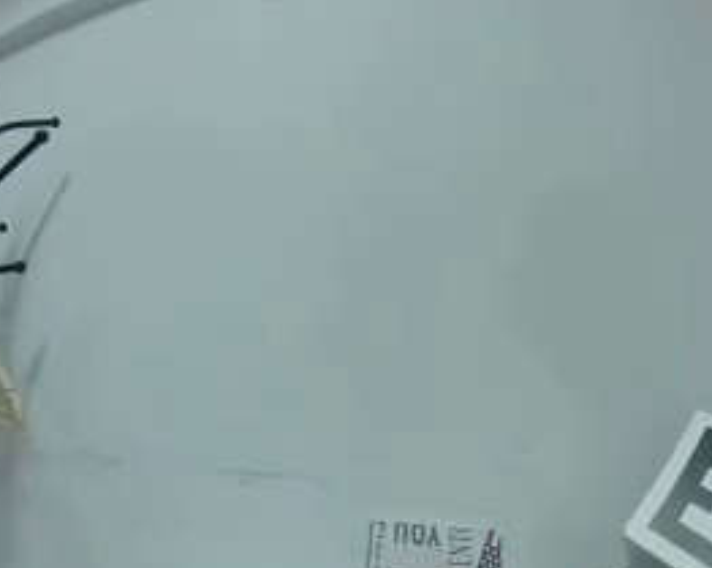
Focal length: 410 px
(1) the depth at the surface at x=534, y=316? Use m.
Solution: 0.632 meters
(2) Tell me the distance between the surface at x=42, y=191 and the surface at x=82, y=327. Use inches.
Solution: 13.9 inches
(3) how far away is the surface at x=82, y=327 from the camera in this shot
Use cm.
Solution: 61.6 centimeters
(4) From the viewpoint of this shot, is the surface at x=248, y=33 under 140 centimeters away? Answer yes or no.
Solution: yes
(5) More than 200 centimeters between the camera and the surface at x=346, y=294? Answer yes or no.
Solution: no
